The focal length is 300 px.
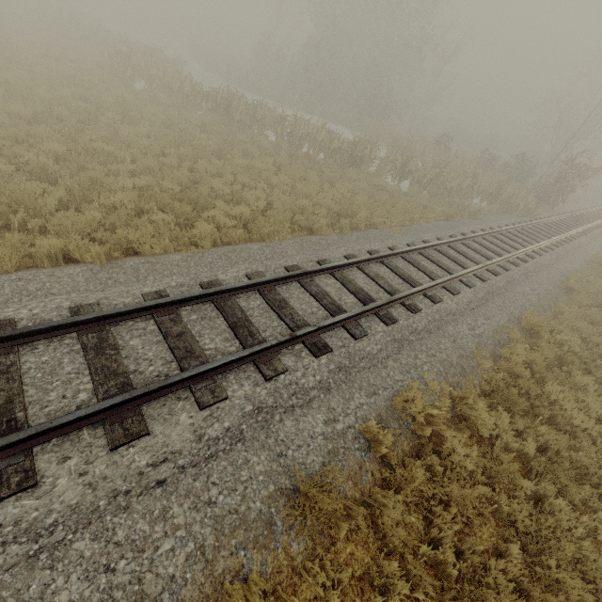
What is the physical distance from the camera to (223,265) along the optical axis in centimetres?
686

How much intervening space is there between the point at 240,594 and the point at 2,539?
220 cm

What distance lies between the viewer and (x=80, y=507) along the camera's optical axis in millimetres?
2998

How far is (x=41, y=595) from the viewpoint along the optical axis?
2.56 m

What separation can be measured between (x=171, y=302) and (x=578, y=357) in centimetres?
1069

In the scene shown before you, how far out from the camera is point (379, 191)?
16.1 m

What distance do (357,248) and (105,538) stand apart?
813 cm

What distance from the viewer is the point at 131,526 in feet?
10.0

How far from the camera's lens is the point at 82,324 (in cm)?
440

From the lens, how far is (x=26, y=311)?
4449 mm

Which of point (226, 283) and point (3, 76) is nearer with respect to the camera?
point (226, 283)

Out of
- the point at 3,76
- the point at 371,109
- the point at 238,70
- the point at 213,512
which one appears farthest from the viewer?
the point at 238,70

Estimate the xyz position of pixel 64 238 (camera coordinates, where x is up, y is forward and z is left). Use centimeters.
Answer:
(134, 645, 507)

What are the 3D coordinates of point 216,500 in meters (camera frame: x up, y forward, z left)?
(-2.26, 3.41, 0.95)

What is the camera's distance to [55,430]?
3.31 m

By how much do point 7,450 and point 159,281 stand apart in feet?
10.8

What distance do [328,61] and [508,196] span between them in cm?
2512

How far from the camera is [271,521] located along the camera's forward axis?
11.4 feet

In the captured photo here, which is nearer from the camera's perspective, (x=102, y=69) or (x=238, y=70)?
(x=102, y=69)

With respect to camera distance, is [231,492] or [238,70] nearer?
[231,492]

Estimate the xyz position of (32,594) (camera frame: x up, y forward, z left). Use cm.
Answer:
(-249, 256, 228)

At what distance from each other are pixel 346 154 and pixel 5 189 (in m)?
16.5

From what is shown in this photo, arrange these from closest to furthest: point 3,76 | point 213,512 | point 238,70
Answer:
1. point 213,512
2. point 3,76
3. point 238,70
